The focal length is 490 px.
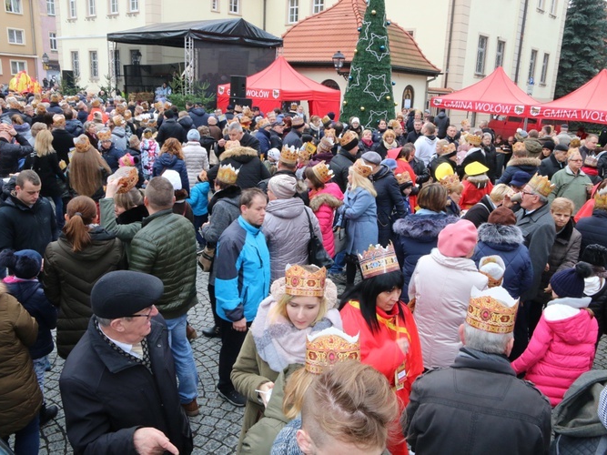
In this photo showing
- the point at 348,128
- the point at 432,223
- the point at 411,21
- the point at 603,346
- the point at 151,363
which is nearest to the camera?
the point at 151,363

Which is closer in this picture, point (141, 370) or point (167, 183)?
point (141, 370)

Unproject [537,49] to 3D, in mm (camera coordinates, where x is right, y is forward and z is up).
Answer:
(14476, 29939, 11008)

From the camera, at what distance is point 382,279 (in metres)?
3.00

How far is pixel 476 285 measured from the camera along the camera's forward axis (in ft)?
11.6

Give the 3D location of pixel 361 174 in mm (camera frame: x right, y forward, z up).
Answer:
(702, 5871, 640)

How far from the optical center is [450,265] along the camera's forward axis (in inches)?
142

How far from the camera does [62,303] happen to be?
3757 millimetres

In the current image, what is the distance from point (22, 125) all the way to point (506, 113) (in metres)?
12.6

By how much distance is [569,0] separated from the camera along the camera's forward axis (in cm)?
3121

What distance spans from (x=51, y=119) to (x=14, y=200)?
6.83 m

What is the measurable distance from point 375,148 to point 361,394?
8.20m

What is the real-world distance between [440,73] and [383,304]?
79.6 ft

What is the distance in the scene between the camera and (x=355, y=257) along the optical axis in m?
6.31

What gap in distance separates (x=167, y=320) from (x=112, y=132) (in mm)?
6737

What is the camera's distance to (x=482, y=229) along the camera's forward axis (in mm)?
4432

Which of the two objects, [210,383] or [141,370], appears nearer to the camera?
[141,370]

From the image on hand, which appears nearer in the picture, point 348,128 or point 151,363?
point 151,363

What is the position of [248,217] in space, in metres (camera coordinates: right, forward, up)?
(-0.44, 3.99, 0.08)

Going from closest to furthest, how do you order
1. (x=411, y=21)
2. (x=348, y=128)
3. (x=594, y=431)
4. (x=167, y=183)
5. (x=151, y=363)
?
1. (x=594, y=431)
2. (x=151, y=363)
3. (x=167, y=183)
4. (x=348, y=128)
5. (x=411, y=21)

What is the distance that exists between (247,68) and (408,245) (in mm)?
19946

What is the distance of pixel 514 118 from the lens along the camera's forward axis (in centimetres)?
2470

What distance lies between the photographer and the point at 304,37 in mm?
24710
